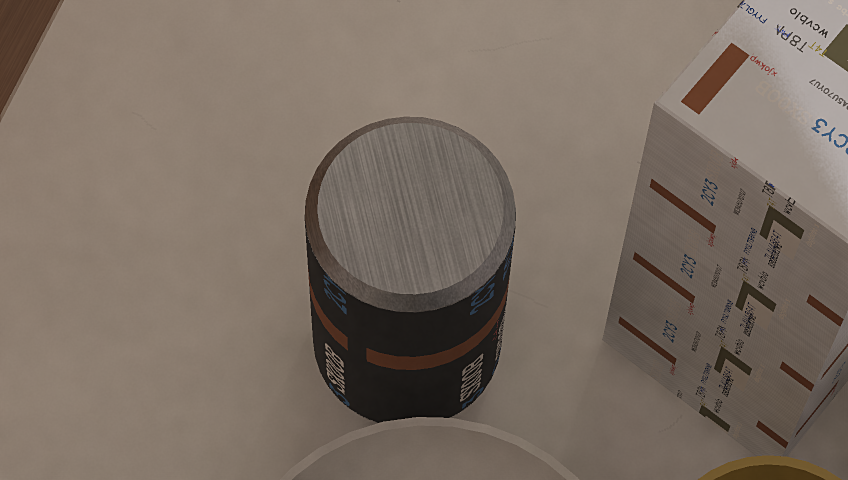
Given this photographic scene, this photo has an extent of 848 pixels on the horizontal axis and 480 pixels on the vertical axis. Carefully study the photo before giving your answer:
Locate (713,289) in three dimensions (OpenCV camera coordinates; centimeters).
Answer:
(9.1, 1.6, 85.1)

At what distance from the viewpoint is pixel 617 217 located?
974 millimetres

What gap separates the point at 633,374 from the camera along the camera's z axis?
95.2 centimetres

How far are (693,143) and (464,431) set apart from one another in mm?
166

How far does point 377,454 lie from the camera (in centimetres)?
90.8

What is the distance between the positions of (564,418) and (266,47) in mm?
179

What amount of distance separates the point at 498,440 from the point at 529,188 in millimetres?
117

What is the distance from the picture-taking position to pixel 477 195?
33.23 inches

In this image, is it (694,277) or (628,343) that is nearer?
(694,277)

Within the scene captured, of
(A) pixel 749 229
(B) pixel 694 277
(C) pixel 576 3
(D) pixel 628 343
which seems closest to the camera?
(A) pixel 749 229

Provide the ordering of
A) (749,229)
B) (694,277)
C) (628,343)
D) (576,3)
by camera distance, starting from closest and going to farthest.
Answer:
(749,229), (694,277), (628,343), (576,3)

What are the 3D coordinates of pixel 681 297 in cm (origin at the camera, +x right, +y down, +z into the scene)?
(8.3, 1.9, 87.4)

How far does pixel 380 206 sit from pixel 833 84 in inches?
5.93

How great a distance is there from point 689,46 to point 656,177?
197 mm

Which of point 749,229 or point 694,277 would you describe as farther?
point 694,277

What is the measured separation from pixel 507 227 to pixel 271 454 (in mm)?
147

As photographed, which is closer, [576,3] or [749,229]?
[749,229]

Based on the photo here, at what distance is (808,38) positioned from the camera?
78.1 centimetres

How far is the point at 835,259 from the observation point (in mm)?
772

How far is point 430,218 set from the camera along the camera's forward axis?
84.1 centimetres

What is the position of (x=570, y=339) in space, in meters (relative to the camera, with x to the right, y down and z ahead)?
(0.052, 0.035, 0.956)

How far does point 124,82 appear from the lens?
0.992m

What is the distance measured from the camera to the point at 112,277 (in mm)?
963
